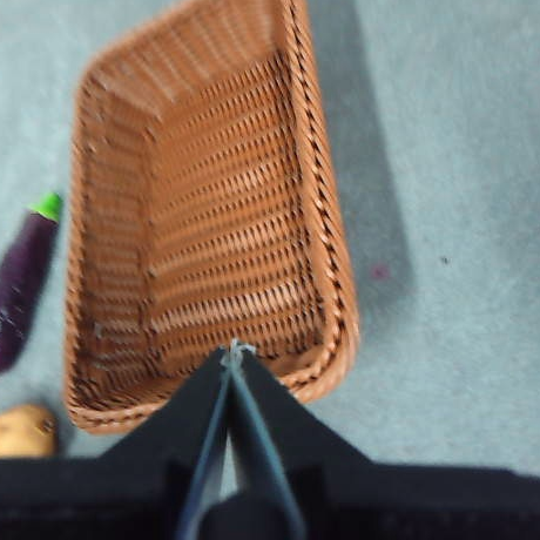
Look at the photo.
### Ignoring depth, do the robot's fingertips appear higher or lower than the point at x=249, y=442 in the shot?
Higher.

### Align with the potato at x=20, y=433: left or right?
left

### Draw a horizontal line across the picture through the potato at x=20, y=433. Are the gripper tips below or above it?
Above.

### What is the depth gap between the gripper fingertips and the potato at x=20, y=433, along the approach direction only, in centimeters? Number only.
19.5

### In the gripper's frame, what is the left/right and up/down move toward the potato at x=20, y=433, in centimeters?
left by 15.5, down by 18.4

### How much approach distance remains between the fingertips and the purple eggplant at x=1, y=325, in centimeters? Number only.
27.8

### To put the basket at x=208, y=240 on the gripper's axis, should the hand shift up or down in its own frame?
down

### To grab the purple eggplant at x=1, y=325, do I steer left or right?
left

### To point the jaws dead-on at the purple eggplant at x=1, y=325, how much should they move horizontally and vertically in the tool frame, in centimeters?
left by 19.5, down by 14.2

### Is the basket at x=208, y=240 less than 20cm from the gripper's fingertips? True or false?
False.

